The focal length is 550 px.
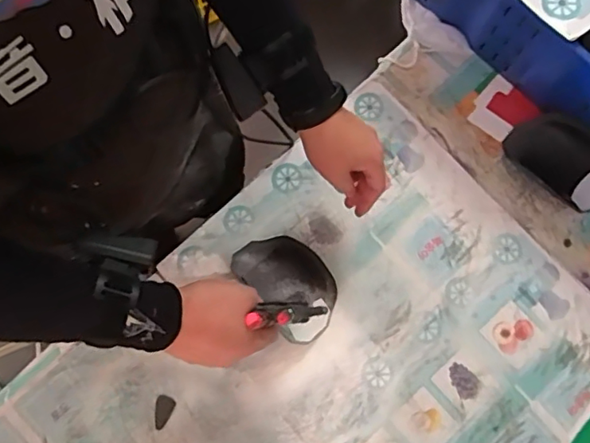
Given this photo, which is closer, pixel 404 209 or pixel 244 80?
pixel 244 80

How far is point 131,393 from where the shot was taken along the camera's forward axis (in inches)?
26.67

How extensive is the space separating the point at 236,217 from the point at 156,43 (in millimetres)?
309

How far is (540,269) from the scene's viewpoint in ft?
2.351

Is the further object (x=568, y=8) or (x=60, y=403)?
(x=60, y=403)

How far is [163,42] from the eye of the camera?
461mm

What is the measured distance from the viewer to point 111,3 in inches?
13.70

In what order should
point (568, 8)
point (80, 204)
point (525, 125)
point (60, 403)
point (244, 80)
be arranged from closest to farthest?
point (80, 204) → point (244, 80) → point (568, 8) → point (60, 403) → point (525, 125)

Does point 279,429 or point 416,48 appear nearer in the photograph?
point 279,429

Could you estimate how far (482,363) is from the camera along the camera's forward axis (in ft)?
2.274

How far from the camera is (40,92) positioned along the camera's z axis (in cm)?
35.3

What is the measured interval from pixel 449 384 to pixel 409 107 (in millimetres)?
368

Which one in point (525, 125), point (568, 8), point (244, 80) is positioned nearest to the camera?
point (244, 80)

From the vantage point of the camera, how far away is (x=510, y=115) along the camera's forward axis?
2.500 ft

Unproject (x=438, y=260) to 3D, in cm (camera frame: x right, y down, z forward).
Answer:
(18.6, 5.1, 71.7)

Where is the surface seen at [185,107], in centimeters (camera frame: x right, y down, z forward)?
(-10.6, -11.1, 53.3)

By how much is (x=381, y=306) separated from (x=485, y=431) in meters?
0.195

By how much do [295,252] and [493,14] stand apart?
1.257 feet

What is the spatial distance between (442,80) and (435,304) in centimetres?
31.2

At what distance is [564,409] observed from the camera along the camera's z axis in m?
0.686

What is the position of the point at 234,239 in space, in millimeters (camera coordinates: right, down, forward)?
(-78, 23, 712)

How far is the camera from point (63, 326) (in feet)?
1.428

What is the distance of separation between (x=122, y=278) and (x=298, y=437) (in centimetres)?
34.1
